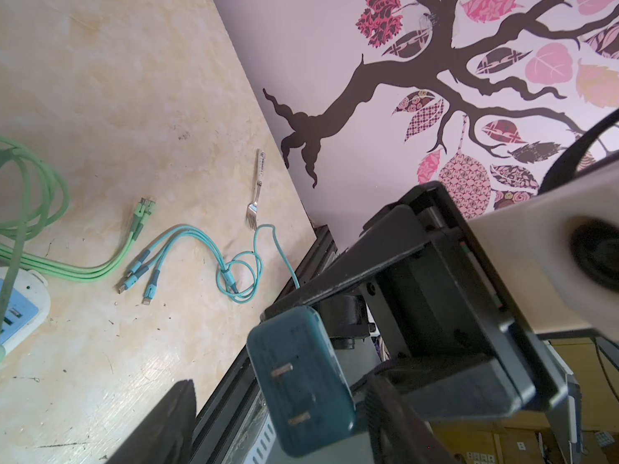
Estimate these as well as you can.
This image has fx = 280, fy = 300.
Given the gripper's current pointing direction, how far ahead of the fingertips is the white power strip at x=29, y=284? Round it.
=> 12 cm
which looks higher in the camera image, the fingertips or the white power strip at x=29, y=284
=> The white power strip at x=29, y=284
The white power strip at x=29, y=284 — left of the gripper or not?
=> Yes
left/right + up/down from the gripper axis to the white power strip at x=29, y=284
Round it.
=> 19 cm to the left / 4 cm down
